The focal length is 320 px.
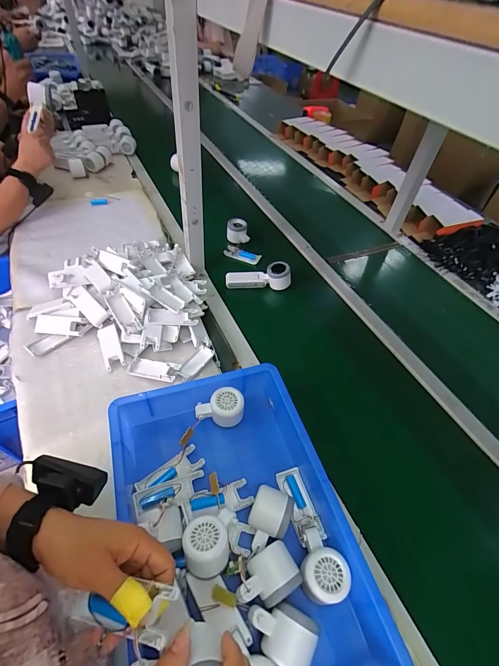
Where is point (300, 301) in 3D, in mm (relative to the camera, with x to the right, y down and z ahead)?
(130, -80, 830)

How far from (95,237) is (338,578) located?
94.6 cm

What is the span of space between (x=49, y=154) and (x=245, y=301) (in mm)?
673

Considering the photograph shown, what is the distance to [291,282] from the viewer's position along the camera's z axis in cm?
83.7

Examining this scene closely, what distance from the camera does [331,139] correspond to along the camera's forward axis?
1.616 meters

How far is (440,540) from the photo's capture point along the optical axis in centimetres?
50.6

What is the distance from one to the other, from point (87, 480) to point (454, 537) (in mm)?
553

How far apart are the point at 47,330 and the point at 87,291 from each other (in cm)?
11.4

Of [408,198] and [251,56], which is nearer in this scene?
[251,56]

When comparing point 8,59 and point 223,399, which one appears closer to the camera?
point 223,399

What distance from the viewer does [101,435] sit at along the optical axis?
53.1 cm

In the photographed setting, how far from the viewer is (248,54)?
1.361 feet

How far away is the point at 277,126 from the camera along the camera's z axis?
1.699 metres

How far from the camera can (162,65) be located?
204.4 cm

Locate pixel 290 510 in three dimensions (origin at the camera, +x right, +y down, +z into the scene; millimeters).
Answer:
(57, 253, 449)

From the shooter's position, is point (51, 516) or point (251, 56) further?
point (251, 56)

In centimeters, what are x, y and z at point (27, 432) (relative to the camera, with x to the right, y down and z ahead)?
(-38.4, 17.3, 54.2)

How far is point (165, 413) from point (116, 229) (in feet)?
2.069

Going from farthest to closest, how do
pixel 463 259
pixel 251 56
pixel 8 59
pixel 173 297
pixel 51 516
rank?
pixel 8 59, pixel 463 259, pixel 173 297, pixel 251 56, pixel 51 516

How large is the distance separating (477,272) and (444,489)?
2.337ft

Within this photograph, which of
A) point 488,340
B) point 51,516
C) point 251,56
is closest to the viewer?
point 51,516

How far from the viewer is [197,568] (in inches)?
15.37

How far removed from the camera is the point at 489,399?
0.694 metres
